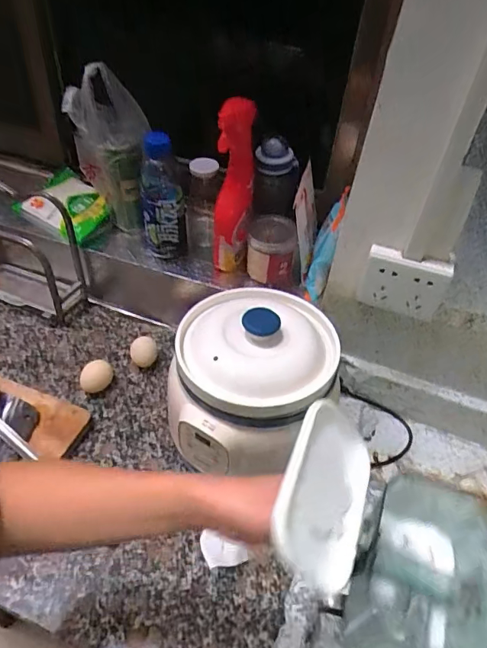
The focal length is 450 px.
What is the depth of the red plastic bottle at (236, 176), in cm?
71.8
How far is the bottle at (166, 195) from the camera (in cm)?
75.8
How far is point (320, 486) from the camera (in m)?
0.303
